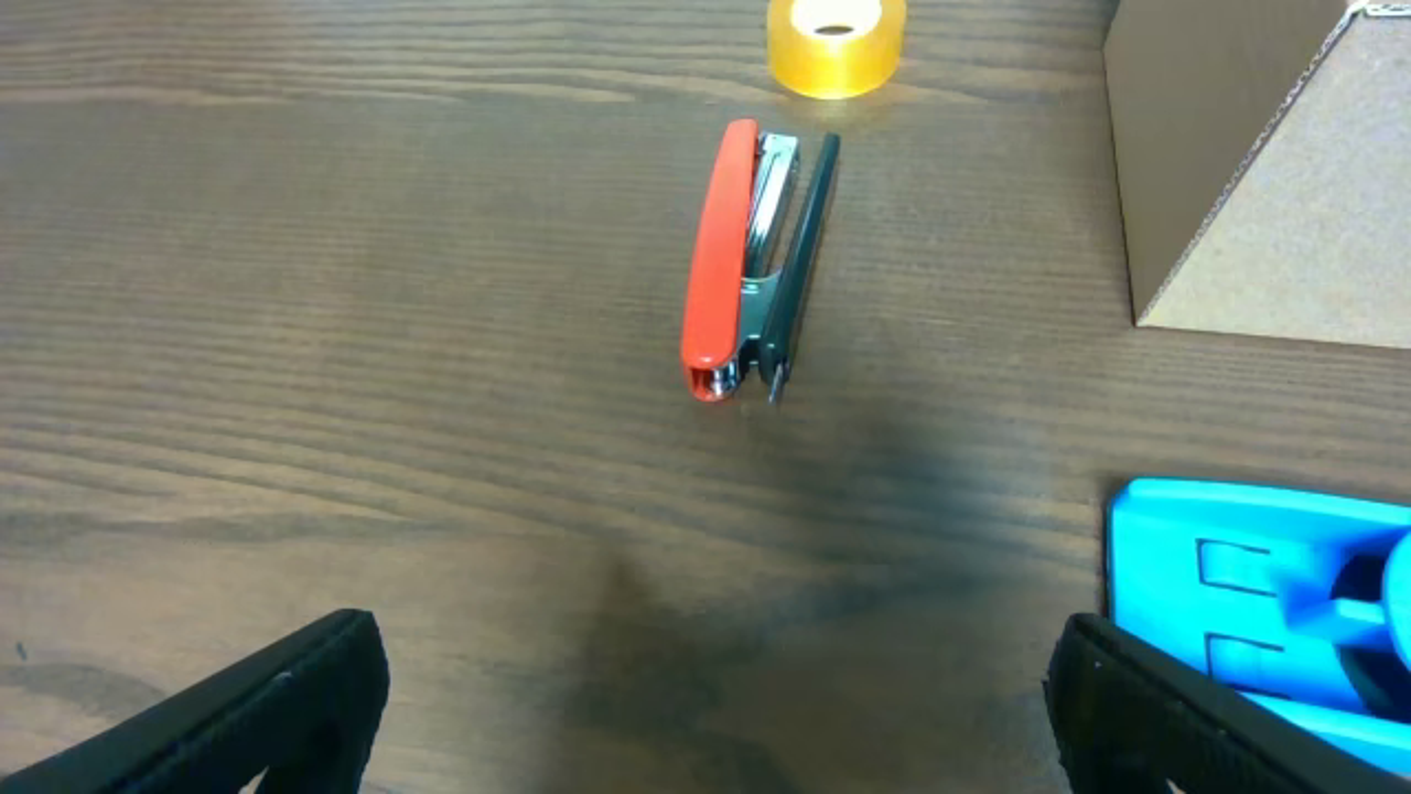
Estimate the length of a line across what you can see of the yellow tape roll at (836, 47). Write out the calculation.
Actual size ≈ 5.0 cm
Edge pixels: (768, 50), (900, 50)
Size in pixels = 900 − 768 = 132 px
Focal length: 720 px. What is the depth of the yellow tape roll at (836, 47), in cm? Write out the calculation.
Depth = focal length × actual size / size in pixels = 720 × 5.0 / 132 = 27.3 cm
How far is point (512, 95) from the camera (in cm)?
29.5
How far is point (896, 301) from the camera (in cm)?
22.4
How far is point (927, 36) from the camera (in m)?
0.287
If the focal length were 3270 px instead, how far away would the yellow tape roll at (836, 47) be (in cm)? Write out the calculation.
Depth = focal length × actual size / size in pixels = 3270 × 5.0 / 132 = 123.9 cm
